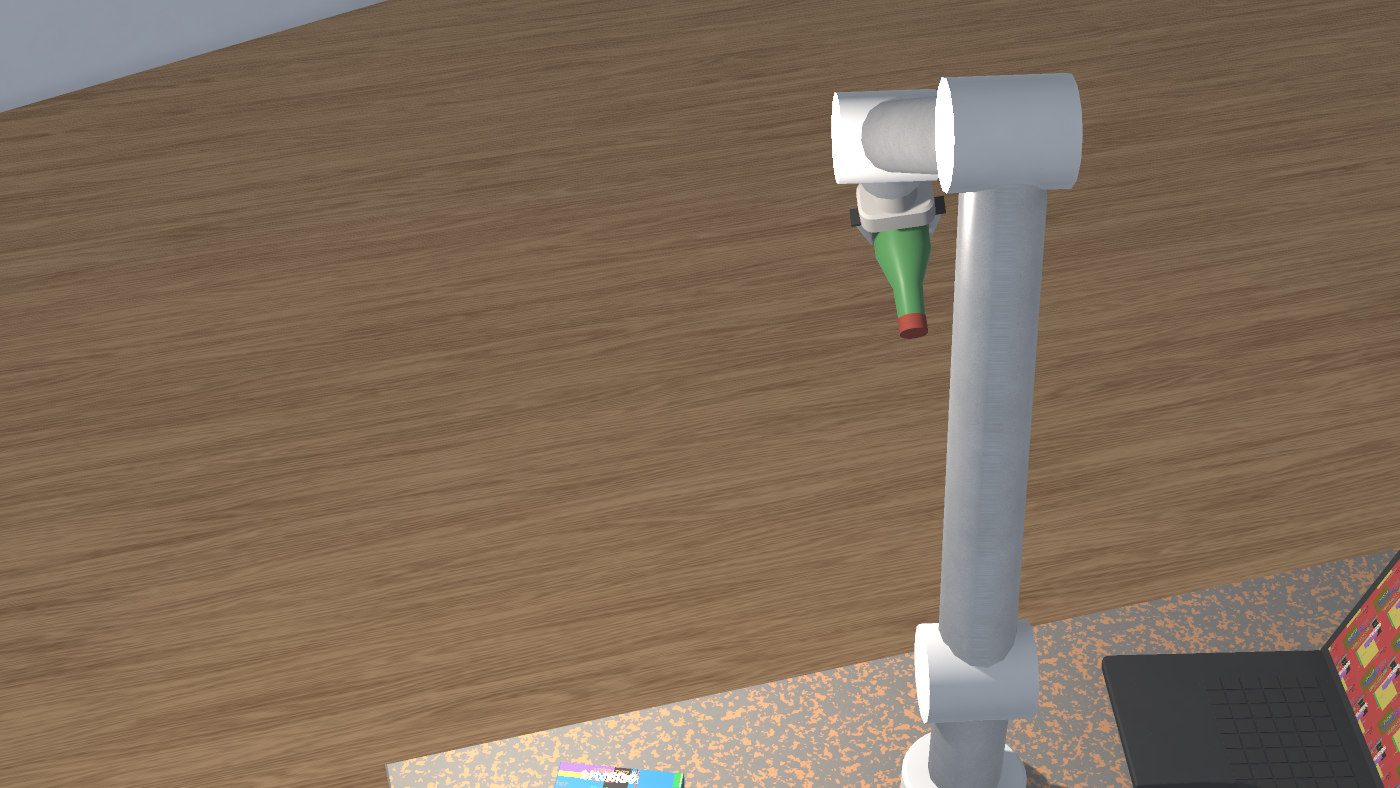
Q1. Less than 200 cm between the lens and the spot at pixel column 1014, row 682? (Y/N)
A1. Y.

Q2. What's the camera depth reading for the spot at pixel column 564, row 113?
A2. 442 cm or so.

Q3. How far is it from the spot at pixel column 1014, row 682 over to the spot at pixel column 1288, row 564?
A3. Around 171 cm, point to point.

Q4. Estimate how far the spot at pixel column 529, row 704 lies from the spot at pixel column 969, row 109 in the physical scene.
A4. It comes to 176 cm.

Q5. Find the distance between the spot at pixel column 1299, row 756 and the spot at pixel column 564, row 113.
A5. Roughly 300 cm.

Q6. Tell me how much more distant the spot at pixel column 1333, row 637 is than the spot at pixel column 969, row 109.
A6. Something like 49 cm.

